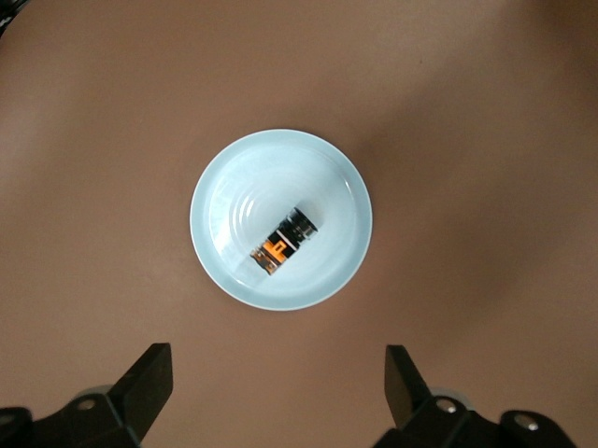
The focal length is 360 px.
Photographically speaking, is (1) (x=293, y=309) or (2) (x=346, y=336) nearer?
(1) (x=293, y=309)

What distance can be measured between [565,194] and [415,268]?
7.32 inches

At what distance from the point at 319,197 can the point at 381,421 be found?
272 millimetres

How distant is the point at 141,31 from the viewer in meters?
0.36

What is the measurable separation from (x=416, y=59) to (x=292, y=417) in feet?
1.37

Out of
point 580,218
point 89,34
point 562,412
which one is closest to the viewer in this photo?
point 89,34

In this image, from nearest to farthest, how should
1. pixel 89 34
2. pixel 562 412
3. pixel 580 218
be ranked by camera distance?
pixel 89 34 < pixel 580 218 < pixel 562 412

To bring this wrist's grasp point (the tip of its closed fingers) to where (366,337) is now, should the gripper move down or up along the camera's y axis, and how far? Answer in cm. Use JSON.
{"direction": "down", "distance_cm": 6.1}

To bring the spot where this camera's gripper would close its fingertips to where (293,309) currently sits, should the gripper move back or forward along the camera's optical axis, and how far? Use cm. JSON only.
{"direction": "forward", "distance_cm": 21.6}

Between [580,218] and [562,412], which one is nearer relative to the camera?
[580,218]

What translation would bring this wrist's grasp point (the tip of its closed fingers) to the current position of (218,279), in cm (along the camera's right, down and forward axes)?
(-7.7, -0.9, 21.3)

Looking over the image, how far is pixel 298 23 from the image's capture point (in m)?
0.36

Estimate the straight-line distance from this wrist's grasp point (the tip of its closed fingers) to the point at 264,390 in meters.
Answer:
0.28

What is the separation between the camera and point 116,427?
0.294 feet

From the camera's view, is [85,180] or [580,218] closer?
[85,180]

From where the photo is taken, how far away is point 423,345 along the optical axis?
0.41 metres

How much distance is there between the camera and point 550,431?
92mm

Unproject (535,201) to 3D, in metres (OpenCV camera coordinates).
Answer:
(0.259, -0.030, 0.397)

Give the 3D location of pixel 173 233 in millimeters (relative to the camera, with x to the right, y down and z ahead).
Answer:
(-137, 6, 385)

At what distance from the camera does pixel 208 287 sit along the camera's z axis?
15.48 inches

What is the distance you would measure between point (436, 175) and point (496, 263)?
12.2 centimetres

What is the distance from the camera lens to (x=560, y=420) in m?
0.43

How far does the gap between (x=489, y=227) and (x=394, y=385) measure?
0.32 meters

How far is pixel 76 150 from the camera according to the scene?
1.217ft

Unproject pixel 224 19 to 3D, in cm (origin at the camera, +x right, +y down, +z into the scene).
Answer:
(-7.8, -21.1, 36.2)

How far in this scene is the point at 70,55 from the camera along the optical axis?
0.36m

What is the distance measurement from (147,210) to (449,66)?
0.35 m
